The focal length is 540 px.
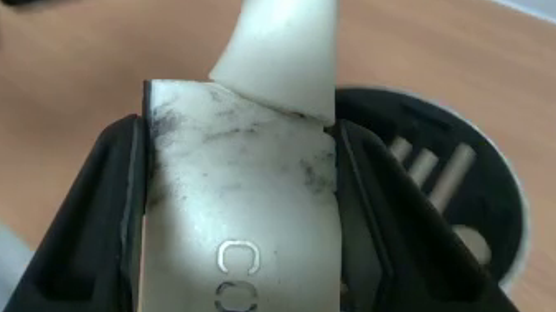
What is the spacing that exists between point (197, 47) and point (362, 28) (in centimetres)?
21.2

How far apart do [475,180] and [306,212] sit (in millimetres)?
198

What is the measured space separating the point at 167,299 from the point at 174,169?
0.101 feet

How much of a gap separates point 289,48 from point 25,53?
0.620 meters

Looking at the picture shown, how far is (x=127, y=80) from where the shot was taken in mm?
631

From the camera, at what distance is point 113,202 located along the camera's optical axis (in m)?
0.107

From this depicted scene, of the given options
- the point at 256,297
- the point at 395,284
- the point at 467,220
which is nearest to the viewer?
the point at 395,284

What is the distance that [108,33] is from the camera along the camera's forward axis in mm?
692

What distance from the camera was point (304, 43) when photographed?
0.138 meters

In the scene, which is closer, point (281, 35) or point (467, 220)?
point (281, 35)

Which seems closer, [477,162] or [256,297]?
[256,297]

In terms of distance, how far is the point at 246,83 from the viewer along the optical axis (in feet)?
0.442

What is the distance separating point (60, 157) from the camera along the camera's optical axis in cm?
54.3

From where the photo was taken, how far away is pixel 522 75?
678mm

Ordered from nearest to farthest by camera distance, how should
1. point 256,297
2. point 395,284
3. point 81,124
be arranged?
point 395,284, point 256,297, point 81,124

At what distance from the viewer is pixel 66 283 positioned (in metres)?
0.091

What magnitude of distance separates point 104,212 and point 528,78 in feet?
2.180

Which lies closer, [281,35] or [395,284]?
[395,284]

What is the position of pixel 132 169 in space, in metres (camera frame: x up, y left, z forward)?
(-0.003, 0.033, 0.119)

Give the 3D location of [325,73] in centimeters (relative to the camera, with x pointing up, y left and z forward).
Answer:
(2.1, -1.1, 13.9)

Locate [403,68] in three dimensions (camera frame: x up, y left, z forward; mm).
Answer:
(104, -145, 670)

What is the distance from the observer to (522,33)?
2.322 feet

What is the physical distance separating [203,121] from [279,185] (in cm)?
2.4
